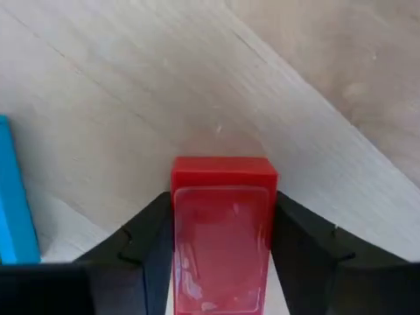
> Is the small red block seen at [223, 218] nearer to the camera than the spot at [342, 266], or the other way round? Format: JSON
{"estimate": "spot at [342, 266]"}
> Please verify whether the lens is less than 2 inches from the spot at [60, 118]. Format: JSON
{"estimate": false}
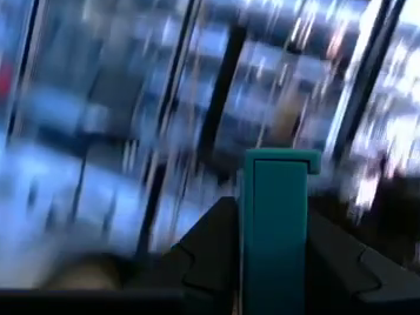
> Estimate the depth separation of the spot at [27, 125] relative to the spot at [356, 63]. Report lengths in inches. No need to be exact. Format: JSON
{"estimate_in": 37}
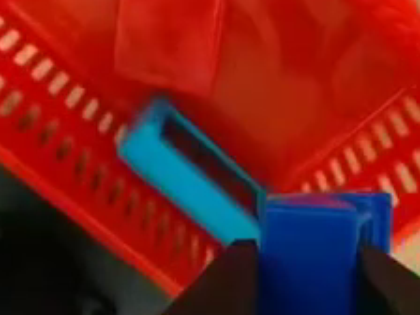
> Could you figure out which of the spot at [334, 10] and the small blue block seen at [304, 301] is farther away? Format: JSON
{"estimate": "spot at [334, 10]"}
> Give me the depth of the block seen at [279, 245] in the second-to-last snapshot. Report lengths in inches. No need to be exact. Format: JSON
{"estimate_in": 3}
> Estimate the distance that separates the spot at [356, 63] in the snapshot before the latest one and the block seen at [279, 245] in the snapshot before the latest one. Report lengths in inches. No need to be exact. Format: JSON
{"estimate_in": 121}
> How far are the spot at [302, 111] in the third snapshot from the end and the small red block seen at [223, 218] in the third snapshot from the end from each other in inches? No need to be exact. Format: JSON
{"estimate_in": 2}
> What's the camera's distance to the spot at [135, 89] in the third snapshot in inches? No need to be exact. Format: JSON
{"estimate_in": 9}
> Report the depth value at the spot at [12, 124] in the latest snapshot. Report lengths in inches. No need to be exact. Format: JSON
{"estimate_in": 7}
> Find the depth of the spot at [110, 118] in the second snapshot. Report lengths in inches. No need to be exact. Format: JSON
{"estimate_in": 133}
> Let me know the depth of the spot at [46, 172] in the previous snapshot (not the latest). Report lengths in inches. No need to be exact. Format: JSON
{"estimate_in": 139}
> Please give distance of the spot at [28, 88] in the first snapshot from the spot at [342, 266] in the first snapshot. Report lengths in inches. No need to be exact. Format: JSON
{"estimate_in": 4}
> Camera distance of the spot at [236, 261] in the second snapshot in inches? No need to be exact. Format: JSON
{"estimate_in": 3}
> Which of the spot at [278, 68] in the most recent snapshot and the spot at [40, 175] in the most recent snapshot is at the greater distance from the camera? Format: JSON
{"estimate": "spot at [278, 68] in the most recent snapshot"}
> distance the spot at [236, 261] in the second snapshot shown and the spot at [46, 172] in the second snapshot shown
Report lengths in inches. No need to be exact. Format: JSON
{"estimate_in": 149}
